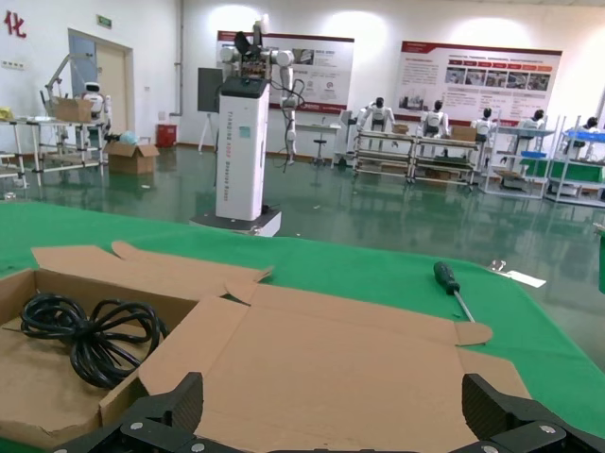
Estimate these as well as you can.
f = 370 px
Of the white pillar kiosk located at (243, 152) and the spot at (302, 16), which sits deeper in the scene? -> The spot at (302, 16)
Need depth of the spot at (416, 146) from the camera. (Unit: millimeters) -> 5926mm
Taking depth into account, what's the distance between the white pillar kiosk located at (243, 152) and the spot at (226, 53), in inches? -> 28.2in
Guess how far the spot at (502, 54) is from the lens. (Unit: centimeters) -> 590.7cm
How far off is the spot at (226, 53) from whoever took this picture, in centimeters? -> 255.0cm
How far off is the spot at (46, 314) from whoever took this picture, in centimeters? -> 42.7cm
